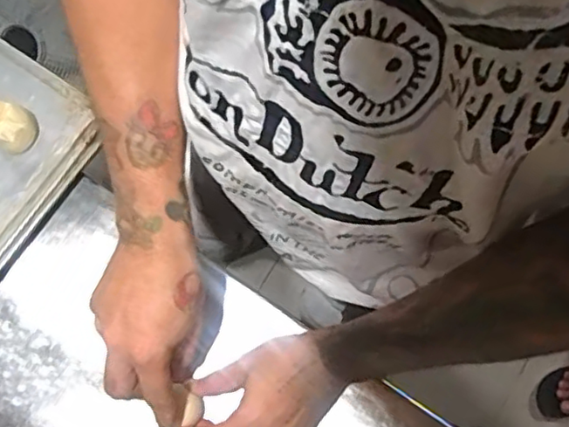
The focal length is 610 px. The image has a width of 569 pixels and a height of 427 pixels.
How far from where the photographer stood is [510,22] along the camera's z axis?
0.221 m

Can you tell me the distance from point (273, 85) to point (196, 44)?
0.051 metres

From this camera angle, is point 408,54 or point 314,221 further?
point 314,221

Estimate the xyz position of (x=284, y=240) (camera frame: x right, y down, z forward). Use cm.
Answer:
(-0.1, 2.4, 52.4)

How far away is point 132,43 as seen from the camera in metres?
0.412

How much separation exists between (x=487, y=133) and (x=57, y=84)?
1.515 feet

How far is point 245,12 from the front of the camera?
319 millimetres

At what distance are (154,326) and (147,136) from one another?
5.30 inches

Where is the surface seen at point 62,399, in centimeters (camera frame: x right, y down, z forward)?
(-20.1, 16.8, 53.7)

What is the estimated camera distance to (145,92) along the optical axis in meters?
0.421

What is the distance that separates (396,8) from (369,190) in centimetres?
13.2

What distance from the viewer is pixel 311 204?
0.402 meters

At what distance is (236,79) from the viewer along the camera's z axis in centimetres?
36.4

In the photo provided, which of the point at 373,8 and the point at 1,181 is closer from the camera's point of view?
the point at 373,8

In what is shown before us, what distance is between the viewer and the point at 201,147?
1.433 feet

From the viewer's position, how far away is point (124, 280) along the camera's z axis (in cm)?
44.4

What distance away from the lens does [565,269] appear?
1.142 ft

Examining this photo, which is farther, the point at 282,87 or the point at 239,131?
the point at 239,131

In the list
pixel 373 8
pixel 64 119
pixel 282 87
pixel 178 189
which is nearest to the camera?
pixel 373 8

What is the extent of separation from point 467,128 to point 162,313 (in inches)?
10.24

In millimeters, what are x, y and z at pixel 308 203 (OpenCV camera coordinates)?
(15, -6, 402)

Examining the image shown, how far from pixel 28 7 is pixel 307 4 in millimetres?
1061

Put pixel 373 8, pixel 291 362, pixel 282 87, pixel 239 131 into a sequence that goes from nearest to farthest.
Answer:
pixel 373 8 → pixel 282 87 → pixel 239 131 → pixel 291 362
